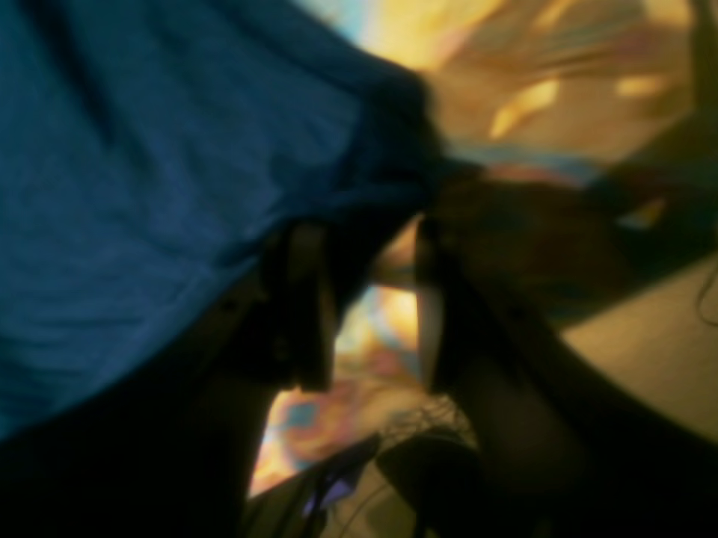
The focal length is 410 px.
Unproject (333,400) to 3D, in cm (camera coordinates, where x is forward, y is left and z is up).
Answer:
(17.6, 1.1, -5.7)

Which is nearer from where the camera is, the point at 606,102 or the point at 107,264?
the point at 606,102

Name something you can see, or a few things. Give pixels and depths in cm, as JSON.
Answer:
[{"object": "T-shirt", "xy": [114, 187], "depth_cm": 15.5}]

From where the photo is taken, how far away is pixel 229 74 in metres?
0.125

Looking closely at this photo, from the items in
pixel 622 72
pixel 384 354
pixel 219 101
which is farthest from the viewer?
pixel 384 354

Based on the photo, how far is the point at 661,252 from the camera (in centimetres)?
11.6

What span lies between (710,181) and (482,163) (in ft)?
0.194

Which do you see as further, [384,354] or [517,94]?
[384,354]

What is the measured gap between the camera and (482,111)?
117 mm

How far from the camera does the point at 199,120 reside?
134 millimetres

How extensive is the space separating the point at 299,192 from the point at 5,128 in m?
0.127

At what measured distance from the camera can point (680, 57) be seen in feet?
0.323

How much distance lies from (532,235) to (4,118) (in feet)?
0.655

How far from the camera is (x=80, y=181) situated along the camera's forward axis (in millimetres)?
159

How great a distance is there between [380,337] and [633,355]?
0.085 meters

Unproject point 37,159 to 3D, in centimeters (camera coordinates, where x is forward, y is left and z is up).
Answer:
(16.2, 12.6, 4.3)

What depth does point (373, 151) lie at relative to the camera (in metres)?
0.118

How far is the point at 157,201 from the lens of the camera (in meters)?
0.150
